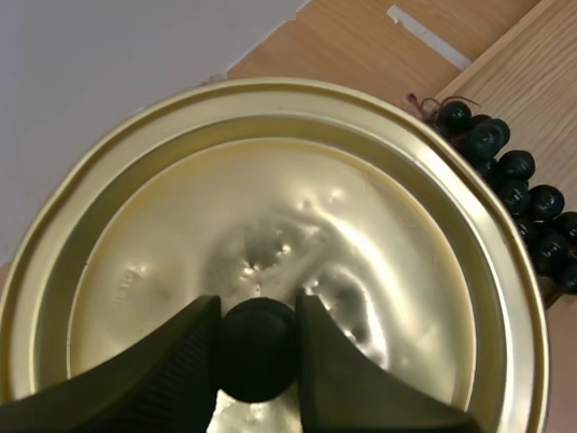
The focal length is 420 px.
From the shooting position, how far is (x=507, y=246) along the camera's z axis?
4.95 inches

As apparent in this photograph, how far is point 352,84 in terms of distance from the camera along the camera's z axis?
1.129ft

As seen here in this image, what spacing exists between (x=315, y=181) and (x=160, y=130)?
55 millimetres

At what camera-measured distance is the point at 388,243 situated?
139 millimetres

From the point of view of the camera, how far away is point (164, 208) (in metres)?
0.146

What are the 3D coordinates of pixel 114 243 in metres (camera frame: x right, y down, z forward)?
(-0.060, 0.009, 0.146)

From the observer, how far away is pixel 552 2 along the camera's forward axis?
1.028ft

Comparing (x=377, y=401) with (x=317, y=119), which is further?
(x=317, y=119)

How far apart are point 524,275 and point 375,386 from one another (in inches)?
3.10

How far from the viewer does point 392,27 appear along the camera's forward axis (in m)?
0.353

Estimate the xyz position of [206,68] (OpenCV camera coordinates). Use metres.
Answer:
(-0.071, -0.128, 0.361)

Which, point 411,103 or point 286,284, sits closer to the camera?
point 286,284

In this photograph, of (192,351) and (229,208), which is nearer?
(192,351)

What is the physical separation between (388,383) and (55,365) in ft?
0.381

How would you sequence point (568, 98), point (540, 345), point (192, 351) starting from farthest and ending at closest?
point (568, 98)
point (540, 345)
point (192, 351)

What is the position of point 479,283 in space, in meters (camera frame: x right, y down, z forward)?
(0.060, 0.021, 0.130)

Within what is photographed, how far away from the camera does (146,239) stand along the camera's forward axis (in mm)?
146

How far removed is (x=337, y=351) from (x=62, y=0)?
46.0 centimetres

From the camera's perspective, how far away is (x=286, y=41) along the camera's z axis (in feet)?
1.190

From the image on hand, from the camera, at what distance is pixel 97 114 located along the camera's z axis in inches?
14.46

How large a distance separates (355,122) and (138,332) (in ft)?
0.331

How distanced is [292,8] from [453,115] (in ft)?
0.602

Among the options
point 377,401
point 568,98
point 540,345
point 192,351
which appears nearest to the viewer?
point 377,401
